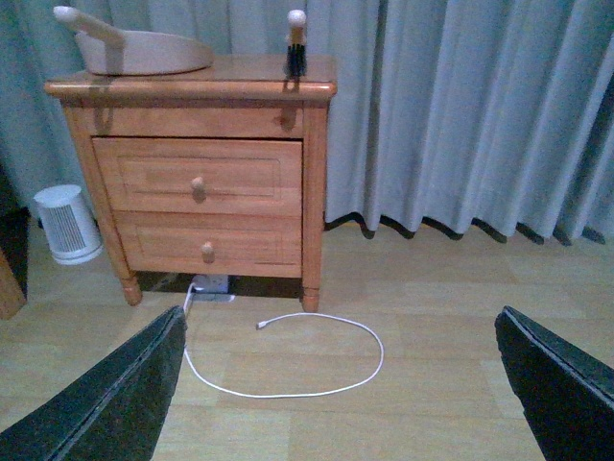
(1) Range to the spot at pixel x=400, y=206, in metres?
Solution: ~1.075 m.
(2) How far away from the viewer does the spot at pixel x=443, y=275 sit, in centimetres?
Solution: ~102.6 cm.
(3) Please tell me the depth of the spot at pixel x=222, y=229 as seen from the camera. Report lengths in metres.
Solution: ~0.759 m.
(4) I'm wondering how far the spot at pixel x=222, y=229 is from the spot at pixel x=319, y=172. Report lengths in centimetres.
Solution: ~23.0 cm.
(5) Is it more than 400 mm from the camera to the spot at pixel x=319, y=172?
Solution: Yes.
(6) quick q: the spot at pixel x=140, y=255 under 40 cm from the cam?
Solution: No.
